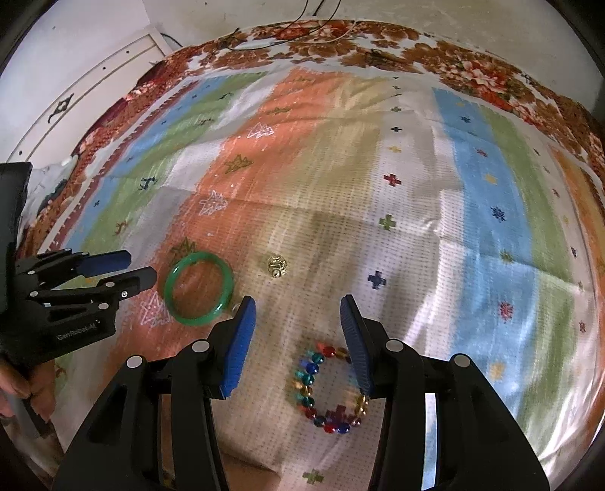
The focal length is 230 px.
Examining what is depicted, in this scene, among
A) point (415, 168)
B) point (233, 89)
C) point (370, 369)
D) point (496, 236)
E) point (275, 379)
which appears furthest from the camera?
point (233, 89)

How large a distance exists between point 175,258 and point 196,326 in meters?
0.080

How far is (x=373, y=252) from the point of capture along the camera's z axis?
0.197 meters

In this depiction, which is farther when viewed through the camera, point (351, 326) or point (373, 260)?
point (373, 260)

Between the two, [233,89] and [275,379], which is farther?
[233,89]

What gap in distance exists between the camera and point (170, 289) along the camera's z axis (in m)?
0.204

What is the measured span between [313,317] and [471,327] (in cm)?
14.1

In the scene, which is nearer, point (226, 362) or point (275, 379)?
point (226, 362)

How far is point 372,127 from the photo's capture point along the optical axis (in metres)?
0.287

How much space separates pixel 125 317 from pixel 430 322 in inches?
11.64

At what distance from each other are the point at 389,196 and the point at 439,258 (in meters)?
0.081

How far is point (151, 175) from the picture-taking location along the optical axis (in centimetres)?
29.6

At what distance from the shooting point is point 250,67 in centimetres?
48.3

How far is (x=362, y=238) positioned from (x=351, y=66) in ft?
1.558

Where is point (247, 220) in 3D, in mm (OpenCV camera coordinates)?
(-55, -28, 233)

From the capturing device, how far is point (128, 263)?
0.580 ft

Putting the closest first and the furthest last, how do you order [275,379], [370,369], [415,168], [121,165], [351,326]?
[370,369] < [351,326] < [275,379] < [415,168] < [121,165]

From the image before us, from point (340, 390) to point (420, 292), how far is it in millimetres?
102

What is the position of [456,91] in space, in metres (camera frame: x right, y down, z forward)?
(0.352, -0.355, 0.348)

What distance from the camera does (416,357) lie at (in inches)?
2.68

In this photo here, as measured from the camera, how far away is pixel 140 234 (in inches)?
9.54

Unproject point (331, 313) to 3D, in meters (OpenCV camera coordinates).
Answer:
(0.024, 0.053, 0.179)

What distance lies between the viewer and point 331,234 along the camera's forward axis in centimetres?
21.1
